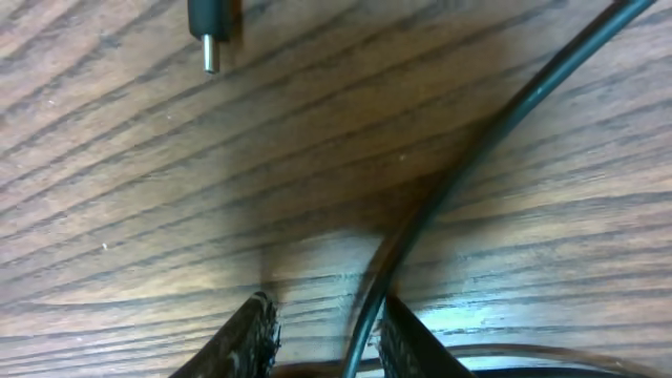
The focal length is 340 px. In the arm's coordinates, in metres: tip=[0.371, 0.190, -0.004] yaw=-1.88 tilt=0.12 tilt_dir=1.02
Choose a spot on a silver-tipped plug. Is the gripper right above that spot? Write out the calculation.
Silver-tipped plug: pixel (211, 33)
Spot straight below the gripper: (334, 301)
Offset right in the image: about -0.025 m
Offset up in the image: about 0.071 m
Image right, in the arm's axes = (cos(yaw), sin(yaw)) = (cos(-1.88), sin(-1.88)) = (-0.304, -0.953)
Image up, in the arm's axes = (-sin(yaw), cos(yaw)) = (0.953, -0.304)
Move = offset right * image right + offset up * image up = -0.025 * (-0.304, -0.953) + 0.071 * (0.953, -0.304) = (0.075, 0.002) m
Target = tip + move = (0.371, 0.190) + (0.075, 0.002) = (0.446, 0.192) m
Distance to move = sqrt(0.075^2 + 0.002^2) = 0.075 m
Lined up (within 0.02 m)? 0.075 >= 0.02, so no
